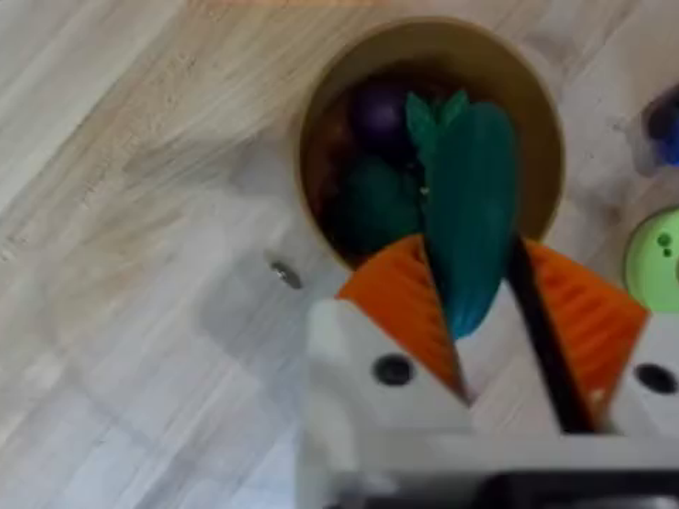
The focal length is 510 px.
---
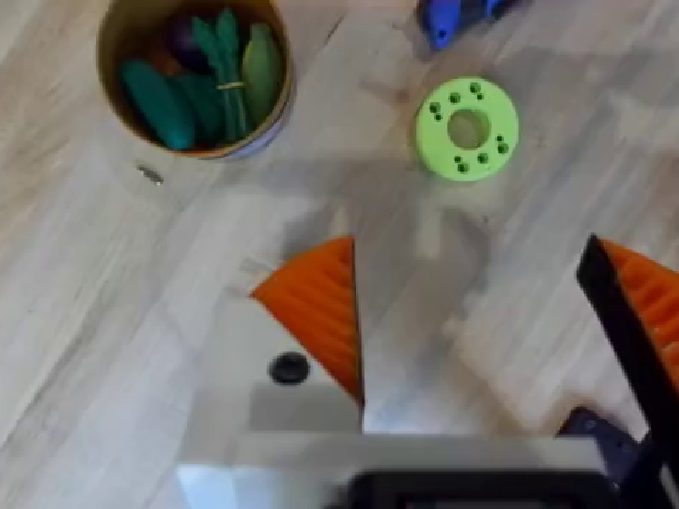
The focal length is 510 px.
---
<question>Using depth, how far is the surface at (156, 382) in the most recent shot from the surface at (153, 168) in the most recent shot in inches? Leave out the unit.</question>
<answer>7.8</answer>
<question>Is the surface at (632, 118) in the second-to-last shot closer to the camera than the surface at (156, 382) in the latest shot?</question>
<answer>Yes.</answer>
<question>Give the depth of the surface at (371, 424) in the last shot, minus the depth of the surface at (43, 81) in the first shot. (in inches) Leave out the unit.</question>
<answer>5.6</answer>
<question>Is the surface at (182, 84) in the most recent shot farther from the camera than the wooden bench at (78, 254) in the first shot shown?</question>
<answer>Yes.</answer>
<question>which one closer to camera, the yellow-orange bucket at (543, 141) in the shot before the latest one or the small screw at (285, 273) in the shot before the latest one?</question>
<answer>yellow-orange bucket</answer>
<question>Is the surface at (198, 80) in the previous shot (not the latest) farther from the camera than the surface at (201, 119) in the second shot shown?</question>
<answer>No.</answer>
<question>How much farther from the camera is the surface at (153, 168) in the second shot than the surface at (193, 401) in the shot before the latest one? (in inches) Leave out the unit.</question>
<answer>5.5</answer>
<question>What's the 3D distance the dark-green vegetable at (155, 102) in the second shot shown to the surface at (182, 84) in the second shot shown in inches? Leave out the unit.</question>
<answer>1.7</answer>
